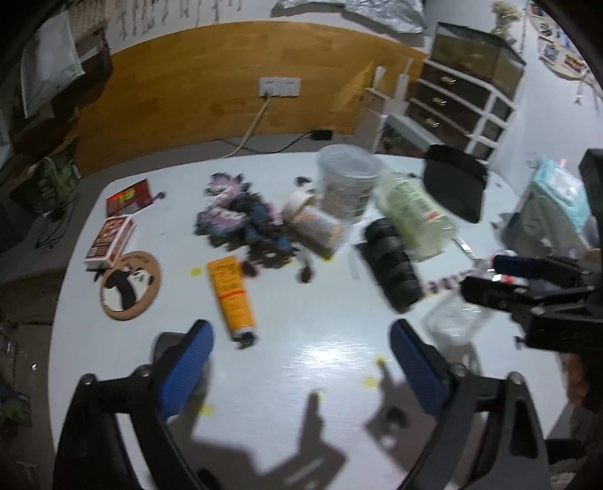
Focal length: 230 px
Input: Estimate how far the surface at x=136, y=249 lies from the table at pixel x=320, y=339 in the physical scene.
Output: Close to 10.6 inches.
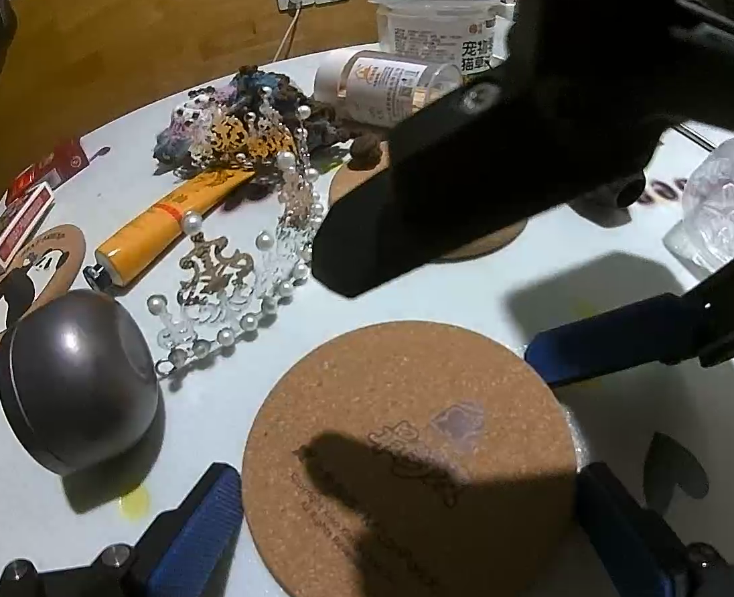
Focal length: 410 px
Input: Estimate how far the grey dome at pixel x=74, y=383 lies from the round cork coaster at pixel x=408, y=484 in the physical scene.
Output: Close to 3.8 inches.
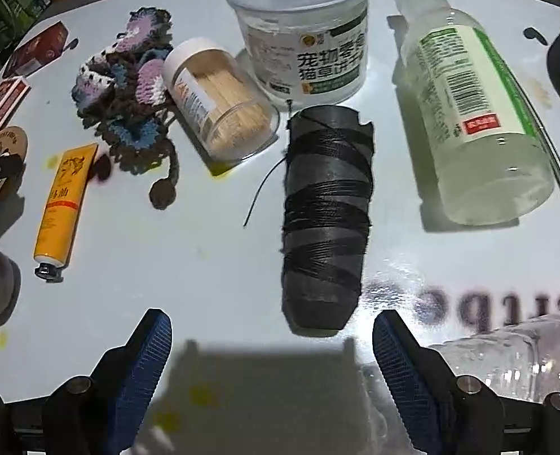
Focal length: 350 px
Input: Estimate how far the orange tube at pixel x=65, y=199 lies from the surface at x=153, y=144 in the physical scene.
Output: Close to 3.1 inches.
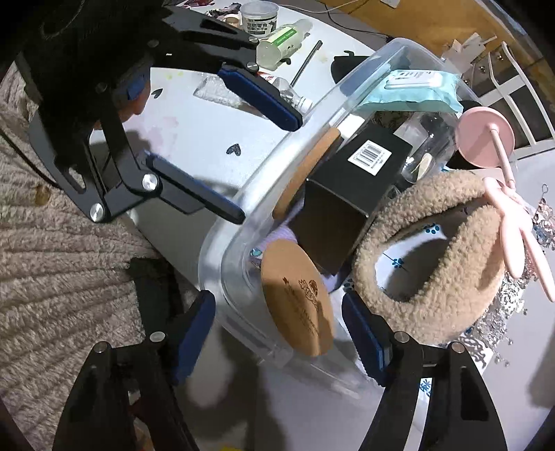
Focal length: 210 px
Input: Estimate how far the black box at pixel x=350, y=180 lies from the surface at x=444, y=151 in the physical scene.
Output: Close to 7.4 inches.
